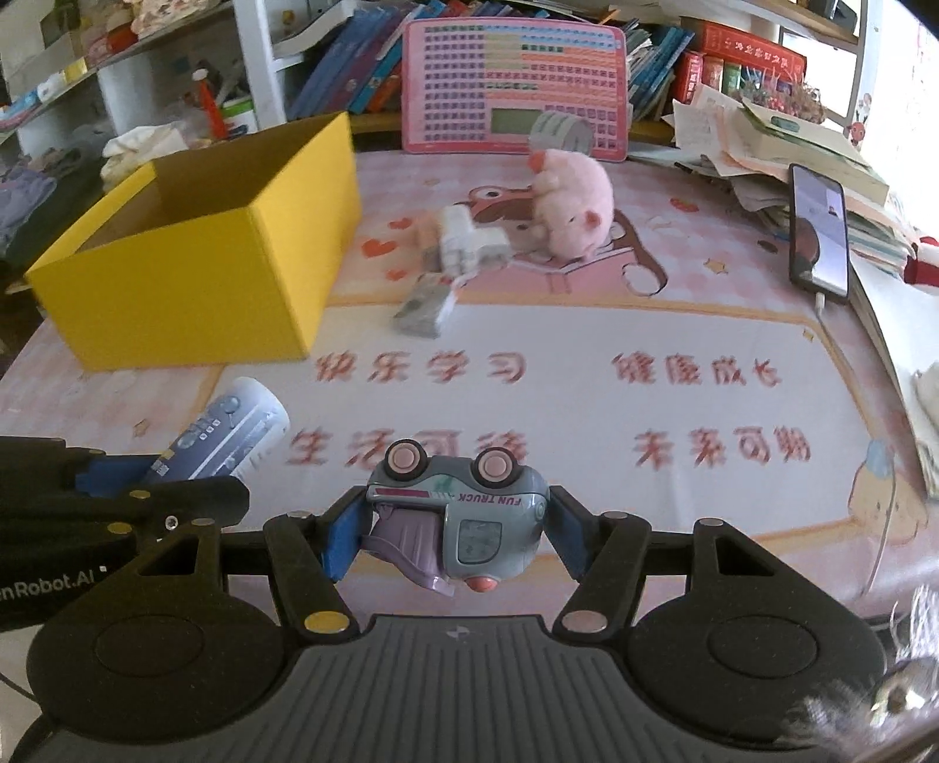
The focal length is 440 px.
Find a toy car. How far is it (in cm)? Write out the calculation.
Position in the image: (455, 517)
Edges: (377, 513), (542, 527)
Size in the image = sqrt((542 - 377)^2 + (527 - 513)^2) = 166 px
Actual size: about 4.7 cm
Distance from the camera = focal length * actual size / size in the image = 440 * 4.7 / 166 = 12.5 cm
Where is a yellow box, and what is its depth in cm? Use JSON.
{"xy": [213, 255], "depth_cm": 22.2}
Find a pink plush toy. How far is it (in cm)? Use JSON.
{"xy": [572, 189], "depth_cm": 32.5}
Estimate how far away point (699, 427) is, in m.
0.24
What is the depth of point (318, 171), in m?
0.29
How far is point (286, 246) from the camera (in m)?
0.25
